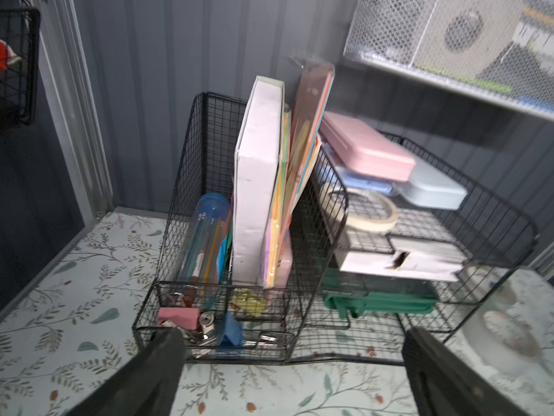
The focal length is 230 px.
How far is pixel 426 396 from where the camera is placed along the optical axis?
0.079m

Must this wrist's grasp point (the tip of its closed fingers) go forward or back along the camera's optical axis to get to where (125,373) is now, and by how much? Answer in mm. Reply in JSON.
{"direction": "back", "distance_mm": 23}

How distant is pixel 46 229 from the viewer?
429 mm

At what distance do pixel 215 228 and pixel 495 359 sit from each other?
53.4 cm

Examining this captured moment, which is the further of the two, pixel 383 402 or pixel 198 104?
pixel 198 104

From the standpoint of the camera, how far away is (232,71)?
0.410m

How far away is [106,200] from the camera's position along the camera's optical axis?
53.8cm

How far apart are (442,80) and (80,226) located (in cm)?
69.1

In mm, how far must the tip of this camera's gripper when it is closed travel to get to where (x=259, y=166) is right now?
163

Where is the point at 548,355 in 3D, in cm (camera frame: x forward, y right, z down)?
(40.8, 51.3, 26.1)

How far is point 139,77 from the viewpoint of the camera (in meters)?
0.422

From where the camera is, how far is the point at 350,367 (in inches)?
13.20

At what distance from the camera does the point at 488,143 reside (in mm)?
476

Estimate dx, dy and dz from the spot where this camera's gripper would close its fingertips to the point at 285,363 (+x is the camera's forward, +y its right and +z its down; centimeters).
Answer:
(22.7, 0.7, 15.1)

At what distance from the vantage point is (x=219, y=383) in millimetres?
297

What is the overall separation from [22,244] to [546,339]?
96.3 cm

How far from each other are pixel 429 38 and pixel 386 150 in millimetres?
141

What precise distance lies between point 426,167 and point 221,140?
14.68 inches

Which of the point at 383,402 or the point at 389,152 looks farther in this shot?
the point at 383,402

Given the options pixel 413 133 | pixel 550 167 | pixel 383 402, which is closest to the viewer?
pixel 383 402

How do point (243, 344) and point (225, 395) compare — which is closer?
point (225, 395)

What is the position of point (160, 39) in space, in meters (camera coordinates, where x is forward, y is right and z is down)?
(0.390, -0.188, -0.256)

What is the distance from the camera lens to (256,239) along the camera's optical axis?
0.310m

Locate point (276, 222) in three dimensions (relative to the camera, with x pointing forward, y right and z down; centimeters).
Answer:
(29.0, 0.1, 1.6)

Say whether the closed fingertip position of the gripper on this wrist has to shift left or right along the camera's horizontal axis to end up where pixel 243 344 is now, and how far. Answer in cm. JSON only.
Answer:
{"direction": "left", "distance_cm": 5.2}

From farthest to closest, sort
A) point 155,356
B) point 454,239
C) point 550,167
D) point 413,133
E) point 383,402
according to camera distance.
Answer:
point 550,167
point 413,133
point 383,402
point 454,239
point 155,356

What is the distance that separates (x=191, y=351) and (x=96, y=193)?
39.7 centimetres
